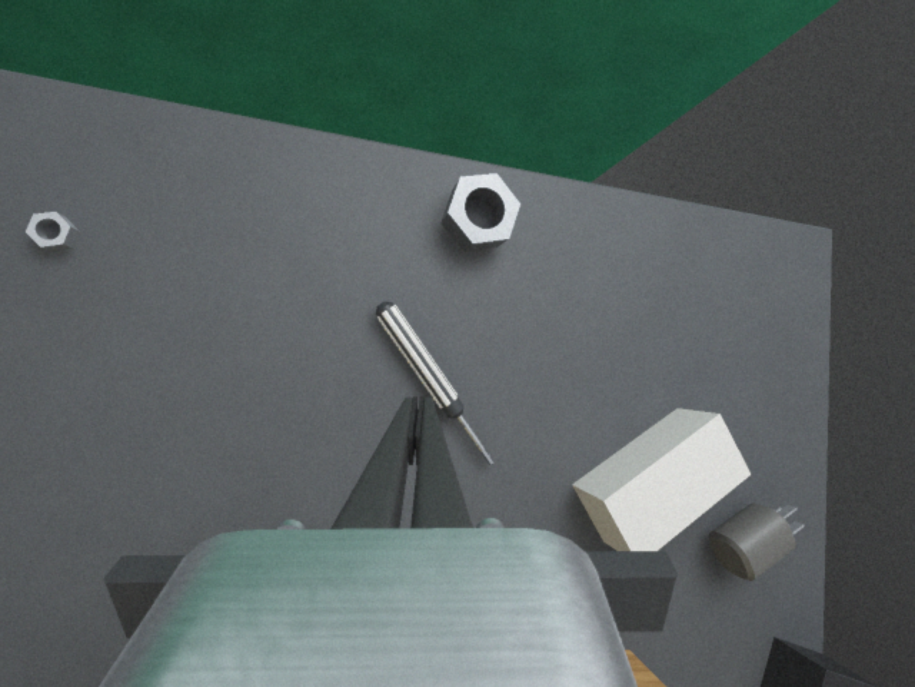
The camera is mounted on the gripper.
Tell me whether the jaws would still fall short of the screwdriver @ (425, 368) once pushed 0.06 metres along their axis.
Answer: Yes.
how far forward along the approach axis is the nut @ (42, 226) relative to the finger tips
I need it in m.
Answer: 0.101 metres.
The plug @ (754, 540) — how much sideways and how much up or down to line up in m?
Answer: 0.201 metres right, 0.147 metres down.
From the jaws, how far left or right is the nut @ (489, 196) in m?
Answer: 0.035 metres right.
hmm, the block @ (662, 481)... left of my hand or right?
Answer: Right.
The gripper needs to line up with the nut @ (42, 226); what side-to-side move does that take in m?
Answer: 0.189 metres left.
The point at (478, 382), left of the hand or right of it?
Answer: Right.
I need the approach-axis distance from the fingertips to the block @ (662, 481). I need it in m.
Answer: 0.082 metres.
